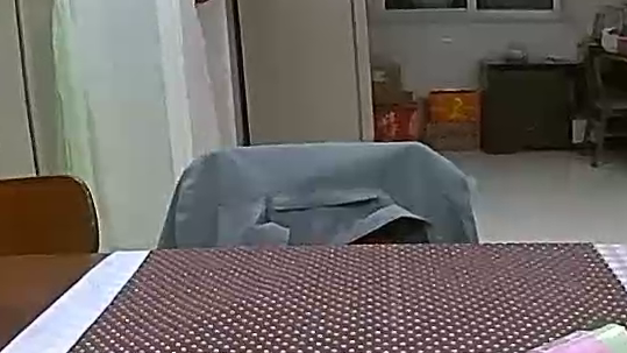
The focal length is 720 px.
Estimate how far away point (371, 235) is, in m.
1.12
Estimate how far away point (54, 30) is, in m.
2.42
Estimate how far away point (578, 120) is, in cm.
430.8
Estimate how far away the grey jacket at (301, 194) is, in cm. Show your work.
True size ≈ 49.8 cm
Edge pixels: (171, 197), (472, 191)
Size in the image = √((472 − 171)² + (197 − 191)²) = 301 px
Depth = focal length × true size ÷ size in the image = 720 × 49.8 ÷ 301 = 119.1 cm
